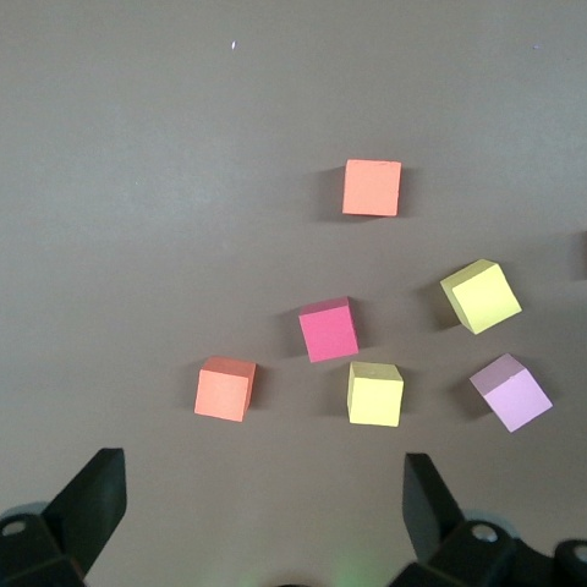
### Looking at the image, are the gripper's fingertips to the left or to the right of the orange block seen at (224, 391)?
A: right
B: left
A: right

### Along the horizontal axis of the image, is the deep pink block seen at (328, 321) left or right of the orange block seen at (224, 391)?
A: left
B: right
B: right

